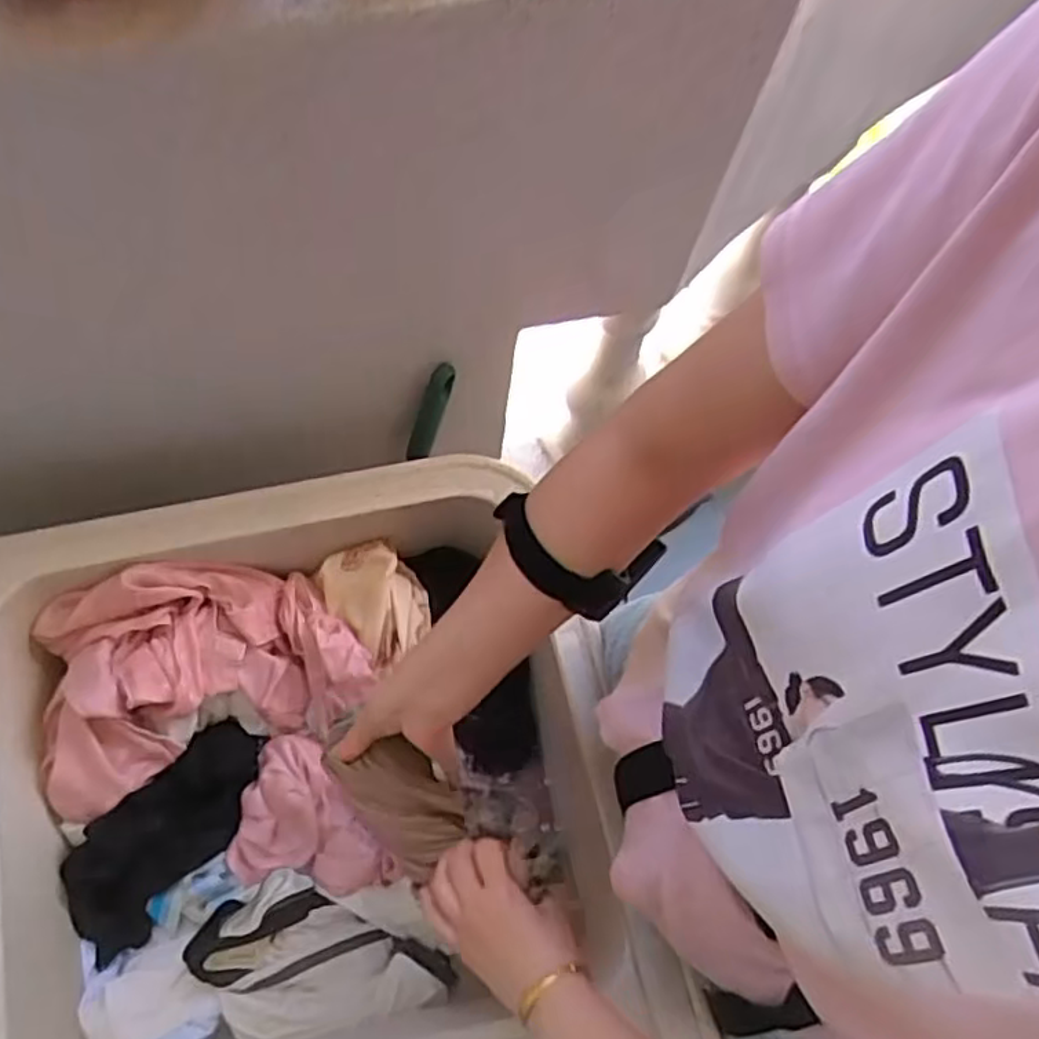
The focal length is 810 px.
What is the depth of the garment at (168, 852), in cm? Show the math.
Edge pixels: (252, 732), (76, 934)
True span ~ 24.6 cm
Span in the image = sqrt((252 - 76)**2 + (934 - 732)**2) = 268 px
Depth = focal length * true span / span in the image = 810 * 24.6 / 268 = 74.4 cm
